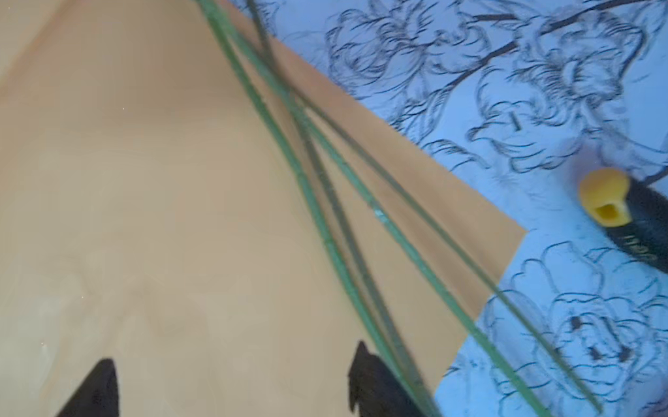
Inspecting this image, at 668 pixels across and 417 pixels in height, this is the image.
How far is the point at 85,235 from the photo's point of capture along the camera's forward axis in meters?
0.210

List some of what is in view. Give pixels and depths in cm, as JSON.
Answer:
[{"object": "loose stems", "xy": [299, 158], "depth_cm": 23.8}]

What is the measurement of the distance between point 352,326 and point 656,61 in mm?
224

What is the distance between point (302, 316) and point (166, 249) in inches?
3.03

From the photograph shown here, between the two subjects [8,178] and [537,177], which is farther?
[537,177]

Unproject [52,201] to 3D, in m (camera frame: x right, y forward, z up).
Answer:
(-0.145, 0.205, 0.002)

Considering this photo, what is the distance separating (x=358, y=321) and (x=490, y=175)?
10.3 cm

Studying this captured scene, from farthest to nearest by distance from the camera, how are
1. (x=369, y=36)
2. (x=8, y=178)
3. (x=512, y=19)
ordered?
1. (x=512, y=19)
2. (x=369, y=36)
3. (x=8, y=178)

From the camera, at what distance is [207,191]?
226mm

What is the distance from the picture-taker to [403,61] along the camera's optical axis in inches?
9.91

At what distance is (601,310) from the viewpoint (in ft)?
0.924

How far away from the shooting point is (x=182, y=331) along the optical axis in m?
0.225

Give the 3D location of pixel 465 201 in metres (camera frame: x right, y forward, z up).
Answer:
(0.067, 0.262, 0.006)

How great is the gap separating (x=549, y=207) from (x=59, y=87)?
271 millimetres

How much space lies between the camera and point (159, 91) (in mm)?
217

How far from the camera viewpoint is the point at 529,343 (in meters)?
0.272

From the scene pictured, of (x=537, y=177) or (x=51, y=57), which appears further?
(x=537, y=177)

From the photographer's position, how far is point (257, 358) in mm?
236
